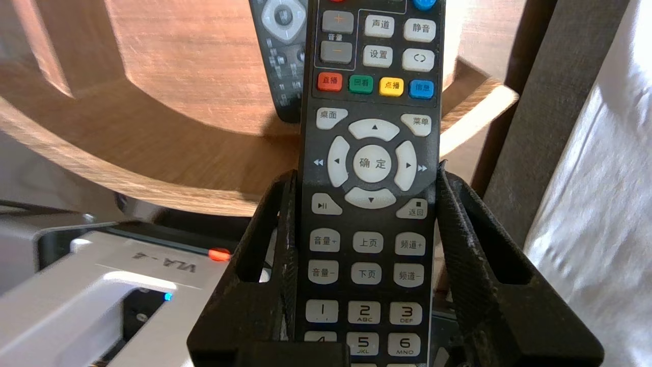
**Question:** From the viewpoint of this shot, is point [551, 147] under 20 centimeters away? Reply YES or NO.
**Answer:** NO.

